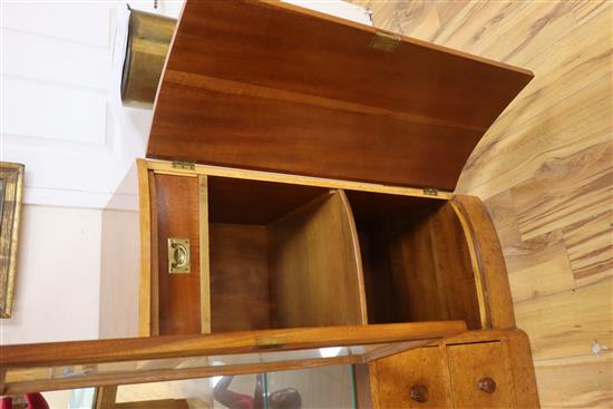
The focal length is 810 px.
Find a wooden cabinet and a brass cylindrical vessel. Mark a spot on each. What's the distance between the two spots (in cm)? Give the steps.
Wooden cabinet: pixel (310, 254), depth ~ 186.1 cm
Brass cylindrical vessel: pixel (145, 56), depth ~ 198.9 cm
Offset in the image plane ~ 62.5 cm
Depth offset = 198.9 - 186.1 = 12.8 cm
Total distance = sqrt(offset in the image plane**2 + depth offset**2) = sqrt(62.5**2 + 12.8**2) = 63.8 cm
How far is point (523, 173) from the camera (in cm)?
200.1
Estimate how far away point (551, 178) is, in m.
1.920
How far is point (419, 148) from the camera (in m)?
1.905
